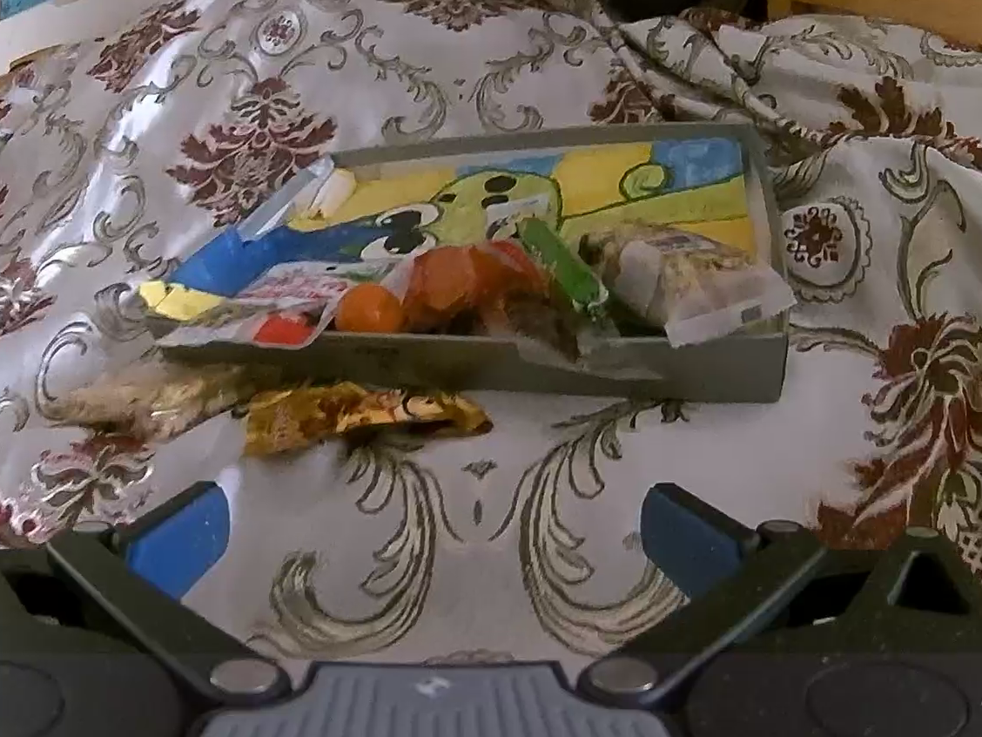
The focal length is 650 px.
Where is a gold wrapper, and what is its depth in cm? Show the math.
Position in the image: (359, 411)
Endpoints: (245, 426), (470, 401)
Size in the image = √((470 − 245)² + (426 − 401)²) = 226 px
True size ≈ 10.3 cm
Depth = focal length × true size / size in the image = 650 × 10.3 / 226 = 29.6 cm
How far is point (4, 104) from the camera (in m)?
0.752
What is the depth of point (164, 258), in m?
0.500
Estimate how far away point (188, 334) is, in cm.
32.6
